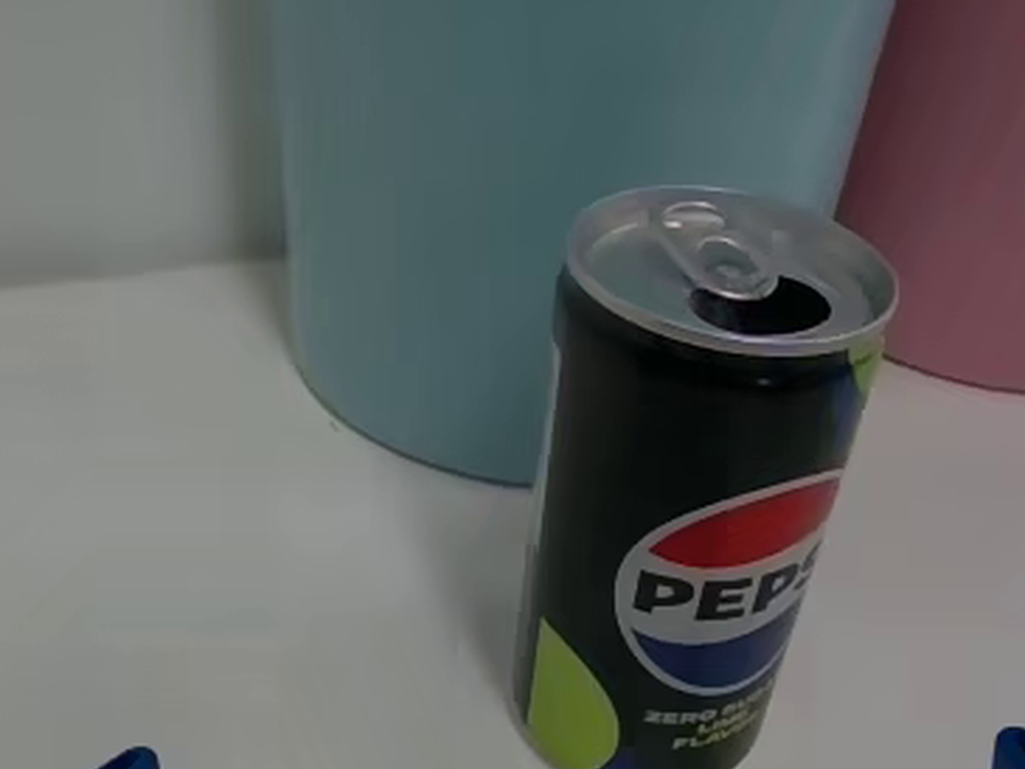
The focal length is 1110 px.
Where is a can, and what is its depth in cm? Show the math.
Location: (706, 498)
Edges: (542, 460), (826, 527)
Size in pixels = √((826 − 542)² + (527 − 460)²) = 292 px
Actual size ≈ 4.8 cm
Distance = focal length × actual size / size in pixels = 1110 × 4.8 / 292 = 18.2 cm
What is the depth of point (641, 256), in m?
0.170
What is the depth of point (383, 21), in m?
0.229
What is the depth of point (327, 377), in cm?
29.7
